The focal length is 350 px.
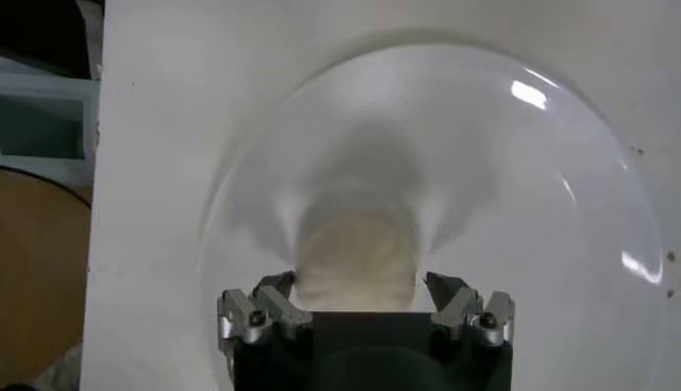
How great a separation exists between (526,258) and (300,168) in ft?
0.581

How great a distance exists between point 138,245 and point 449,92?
0.784 ft

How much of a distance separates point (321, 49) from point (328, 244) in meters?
0.142

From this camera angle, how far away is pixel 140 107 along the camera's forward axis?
241 millimetres

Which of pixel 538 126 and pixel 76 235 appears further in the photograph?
pixel 76 235

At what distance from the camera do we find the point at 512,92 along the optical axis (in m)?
0.237

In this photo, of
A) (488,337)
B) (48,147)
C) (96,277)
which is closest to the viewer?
(488,337)

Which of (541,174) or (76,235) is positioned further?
(76,235)

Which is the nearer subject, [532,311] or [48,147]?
[532,311]

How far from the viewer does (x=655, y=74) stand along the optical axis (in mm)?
267

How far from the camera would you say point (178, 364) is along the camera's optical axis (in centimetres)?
24.2

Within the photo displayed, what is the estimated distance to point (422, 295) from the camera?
26.5 centimetres

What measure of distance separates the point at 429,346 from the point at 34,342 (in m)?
1.059

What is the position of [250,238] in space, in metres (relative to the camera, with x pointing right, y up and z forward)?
(-0.063, -0.028, 0.233)

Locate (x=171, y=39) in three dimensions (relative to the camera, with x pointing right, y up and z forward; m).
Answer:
(-0.121, 0.110, 0.242)

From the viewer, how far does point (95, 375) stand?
0.238m

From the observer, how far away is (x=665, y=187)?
269 mm

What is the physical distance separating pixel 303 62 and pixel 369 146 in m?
0.077

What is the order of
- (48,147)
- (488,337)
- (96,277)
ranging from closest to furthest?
(488,337) → (96,277) → (48,147)

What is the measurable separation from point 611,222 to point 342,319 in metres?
0.219

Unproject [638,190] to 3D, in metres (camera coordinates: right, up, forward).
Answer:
(0.206, 0.004, 0.242)

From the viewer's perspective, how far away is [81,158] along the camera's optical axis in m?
0.750

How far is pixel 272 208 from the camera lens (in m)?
0.235
